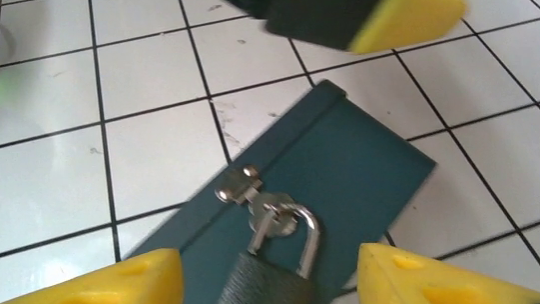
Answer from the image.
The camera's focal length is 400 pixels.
**Question:** Estimate how much forward motion is left before the fingertips draw level with the padlock. [cm] A rough figure will do. Number only.
**Answer:** 4

**Question:** Where does the padlock lie vertically with respect to the gripper's line of approach, according to the wrist camera, in cm? A rough figure will do. Number only. Positive means down.
**Answer:** 5

